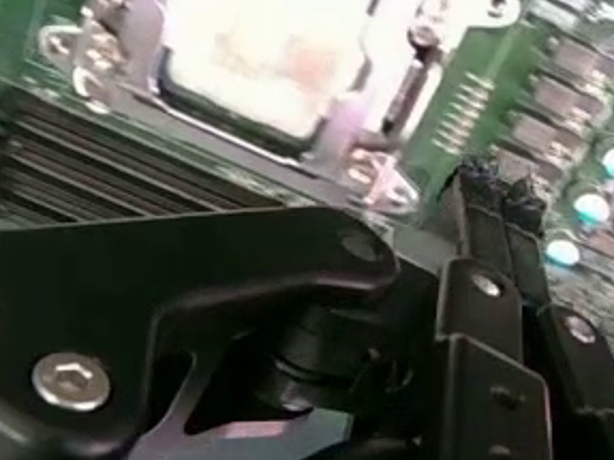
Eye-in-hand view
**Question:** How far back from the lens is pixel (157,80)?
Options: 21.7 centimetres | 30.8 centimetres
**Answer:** 21.7 centimetres

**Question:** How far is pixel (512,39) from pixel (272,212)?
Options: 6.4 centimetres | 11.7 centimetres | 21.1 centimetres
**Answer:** 11.7 centimetres

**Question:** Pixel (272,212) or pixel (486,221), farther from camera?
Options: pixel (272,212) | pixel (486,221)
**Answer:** pixel (486,221)

